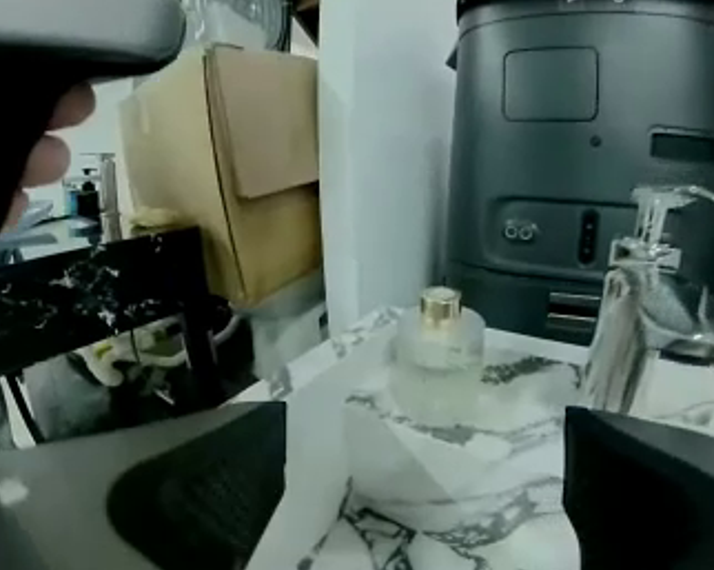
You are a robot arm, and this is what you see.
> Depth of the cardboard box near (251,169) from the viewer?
55.2 centimeters.
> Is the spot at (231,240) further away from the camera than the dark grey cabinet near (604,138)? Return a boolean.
True
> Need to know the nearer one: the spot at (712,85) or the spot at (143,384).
The spot at (712,85).
